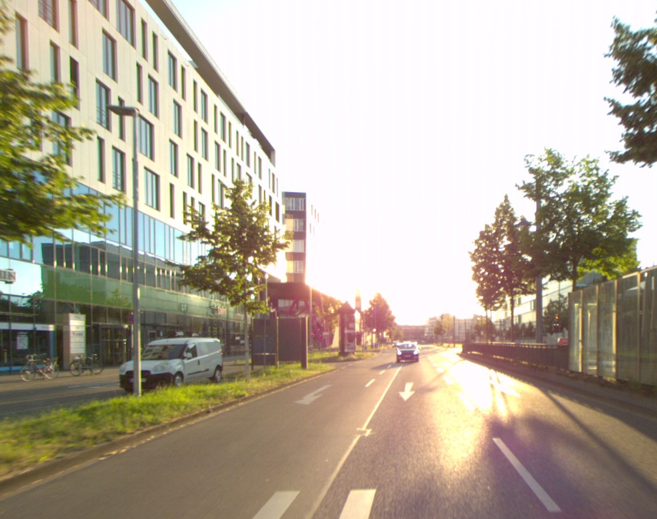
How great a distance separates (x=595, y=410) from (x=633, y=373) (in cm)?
142

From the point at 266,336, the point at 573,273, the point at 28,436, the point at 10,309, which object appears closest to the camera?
the point at 28,436

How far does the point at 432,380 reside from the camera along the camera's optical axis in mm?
17176

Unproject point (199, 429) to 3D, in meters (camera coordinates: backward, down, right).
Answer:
(-9.50, 3.49, -2.58)

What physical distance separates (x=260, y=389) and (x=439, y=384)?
6.39 m

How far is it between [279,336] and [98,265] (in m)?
13.5

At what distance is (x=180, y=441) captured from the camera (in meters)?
8.39

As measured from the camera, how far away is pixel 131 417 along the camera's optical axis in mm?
9515

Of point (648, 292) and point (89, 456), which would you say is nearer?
point (89, 456)

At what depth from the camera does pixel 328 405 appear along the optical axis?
39.3 feet

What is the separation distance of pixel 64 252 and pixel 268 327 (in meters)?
15.7

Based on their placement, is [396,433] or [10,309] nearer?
[396,433]

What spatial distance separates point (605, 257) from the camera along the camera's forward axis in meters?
13.8

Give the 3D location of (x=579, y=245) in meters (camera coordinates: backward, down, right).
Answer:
(-13.90, -0.55, 8.16)

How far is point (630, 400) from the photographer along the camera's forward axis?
8.82 m

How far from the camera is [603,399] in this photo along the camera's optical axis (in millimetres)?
9359

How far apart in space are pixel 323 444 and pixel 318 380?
1244 cm

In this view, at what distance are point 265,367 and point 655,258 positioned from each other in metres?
50.6

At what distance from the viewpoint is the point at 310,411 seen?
437 inches

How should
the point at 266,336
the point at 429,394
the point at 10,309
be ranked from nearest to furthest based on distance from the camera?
the point at 429,394 < the point at 266,336 < the point at 10,309

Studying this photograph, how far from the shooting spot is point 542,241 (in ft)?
48.7

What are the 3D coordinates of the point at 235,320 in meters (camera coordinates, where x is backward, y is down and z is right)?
(-50.31, 6.64, -9.31)

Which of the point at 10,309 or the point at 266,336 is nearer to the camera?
the point at 266,336
